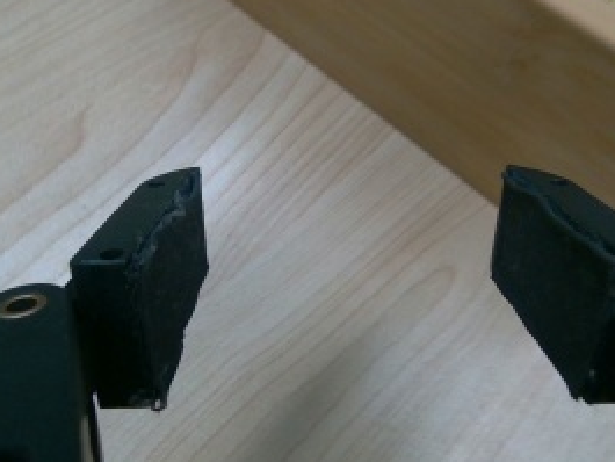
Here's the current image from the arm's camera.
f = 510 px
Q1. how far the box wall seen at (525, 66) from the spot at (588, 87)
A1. 1.6cm

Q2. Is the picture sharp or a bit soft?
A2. It is a bit soft and grainy, with the wooden background slightly blurred.

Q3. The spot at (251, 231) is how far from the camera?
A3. 16.4cm

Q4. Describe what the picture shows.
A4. Two dark gripper fingers are held open over a pale wood-grain surface, with a browner wooden edge or side across the upper right.

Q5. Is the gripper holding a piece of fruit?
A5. No, it's holding nothing.

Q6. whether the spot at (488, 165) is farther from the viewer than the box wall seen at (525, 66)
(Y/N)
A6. Y

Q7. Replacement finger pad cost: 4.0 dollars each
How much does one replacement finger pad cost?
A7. One replacement finger pad costs 4.0 dollars.

